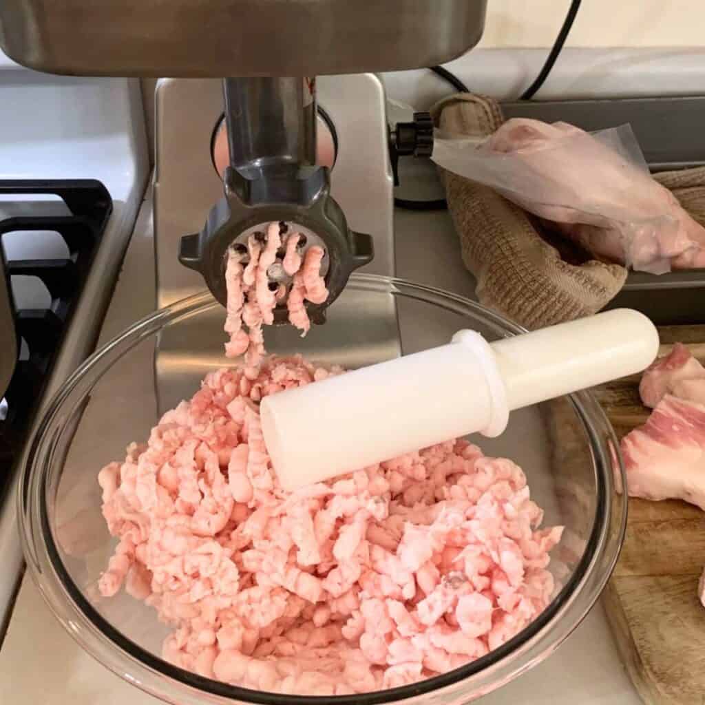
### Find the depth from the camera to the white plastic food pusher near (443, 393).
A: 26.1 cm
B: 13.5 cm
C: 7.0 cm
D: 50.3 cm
D

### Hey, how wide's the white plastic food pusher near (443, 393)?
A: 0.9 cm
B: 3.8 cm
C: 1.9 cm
B

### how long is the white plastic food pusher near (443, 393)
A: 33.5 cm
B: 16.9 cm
B

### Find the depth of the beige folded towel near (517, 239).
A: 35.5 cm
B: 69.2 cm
B

